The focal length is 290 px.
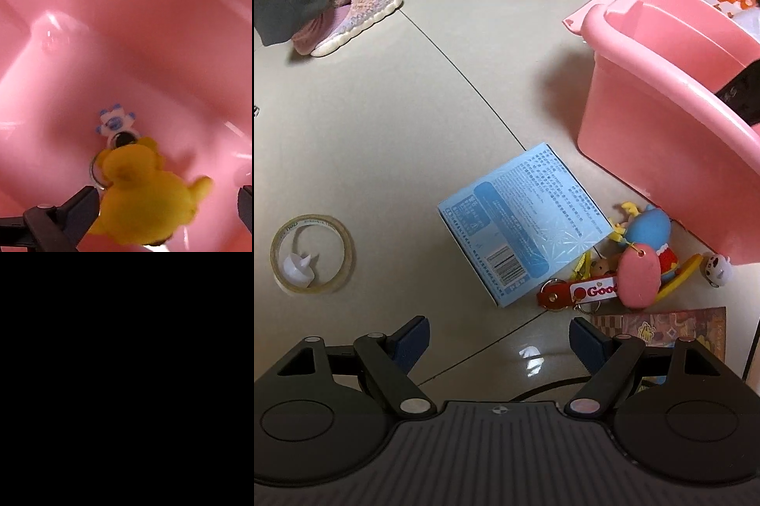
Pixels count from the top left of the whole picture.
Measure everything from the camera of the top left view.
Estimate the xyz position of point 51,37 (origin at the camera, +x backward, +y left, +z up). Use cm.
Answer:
(-19.8, 5.4, 6.2)

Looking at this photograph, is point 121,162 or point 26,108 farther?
point 26,108

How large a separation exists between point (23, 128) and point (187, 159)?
0.375 ft

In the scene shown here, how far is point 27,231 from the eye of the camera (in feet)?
0.282

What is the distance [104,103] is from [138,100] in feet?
0.074

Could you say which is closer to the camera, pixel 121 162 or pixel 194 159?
pixel 121 162

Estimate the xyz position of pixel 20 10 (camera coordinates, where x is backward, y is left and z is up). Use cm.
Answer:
(-17.6, 7.2, 7.5)

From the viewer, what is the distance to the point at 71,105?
19.6 centimetres

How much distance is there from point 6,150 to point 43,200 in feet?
0.141

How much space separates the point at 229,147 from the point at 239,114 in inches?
1.22

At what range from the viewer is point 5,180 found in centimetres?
19.4

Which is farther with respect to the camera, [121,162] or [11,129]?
[11,129]

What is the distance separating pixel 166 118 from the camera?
19.6cm

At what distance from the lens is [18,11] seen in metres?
0.174

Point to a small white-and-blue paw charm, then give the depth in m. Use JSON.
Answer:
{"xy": [116, 123], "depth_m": 0.194}

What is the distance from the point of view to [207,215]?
19.4 centimetres

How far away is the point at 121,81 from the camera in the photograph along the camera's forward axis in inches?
7.74

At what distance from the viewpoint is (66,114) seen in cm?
19.6
